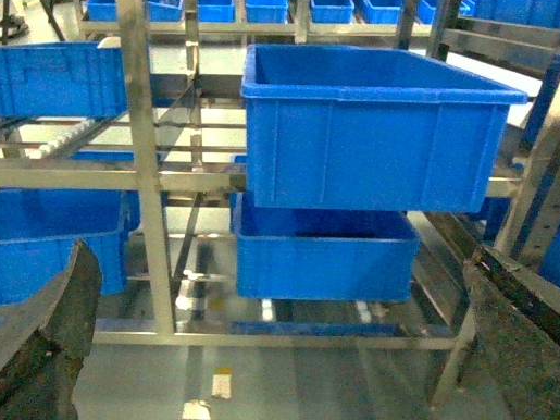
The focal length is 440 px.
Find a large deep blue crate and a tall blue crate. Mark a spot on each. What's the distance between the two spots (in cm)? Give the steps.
Large deep blue crate: pixel (357, 128), depth ≈ 56.4 cm
Tall blue crate: pixel (54, 79), depth ≈ 99.9 cm
Offset in the image plane ≈ 59.9 cm
Depth offset = 99.9 − 56.4 = 43.5 cm
Straight-line distance = √(offset in the image plane² + depth offset²) = √(59.9² + 43.5²) = 74.0 cm
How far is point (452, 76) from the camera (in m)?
0.717
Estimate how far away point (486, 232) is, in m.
1.157
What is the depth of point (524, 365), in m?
0.078
